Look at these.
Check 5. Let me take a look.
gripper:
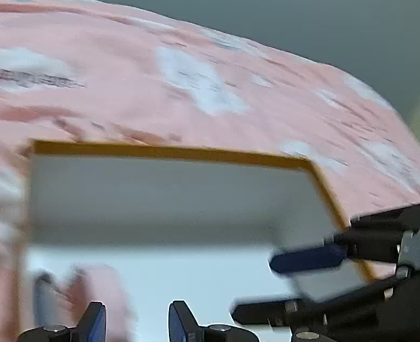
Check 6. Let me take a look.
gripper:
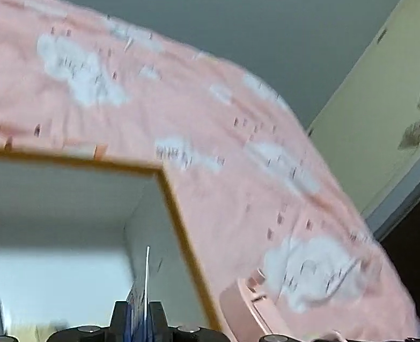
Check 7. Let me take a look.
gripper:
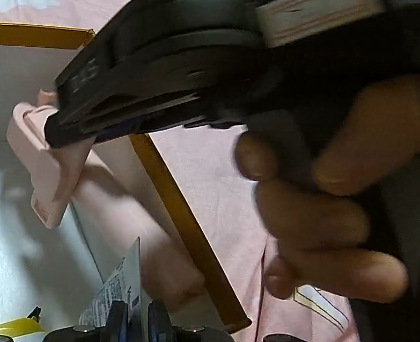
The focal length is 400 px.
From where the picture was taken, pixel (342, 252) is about 121 mm away.
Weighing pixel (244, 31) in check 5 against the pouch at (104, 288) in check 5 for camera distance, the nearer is the pouch at (104, 288) in check 5.
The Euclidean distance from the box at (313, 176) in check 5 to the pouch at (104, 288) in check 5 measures 275 mm.
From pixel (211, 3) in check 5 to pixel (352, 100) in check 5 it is 1067 mm.
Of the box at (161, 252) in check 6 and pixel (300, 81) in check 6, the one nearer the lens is the box at (161, 252) in check 6.
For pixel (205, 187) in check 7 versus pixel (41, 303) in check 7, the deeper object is pixel (205, 187) in check 7.
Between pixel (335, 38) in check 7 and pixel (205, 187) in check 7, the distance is 262 mm.
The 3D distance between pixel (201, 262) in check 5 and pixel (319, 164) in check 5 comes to 427 mm.
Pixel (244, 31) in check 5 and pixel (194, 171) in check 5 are 1888 mm apart.
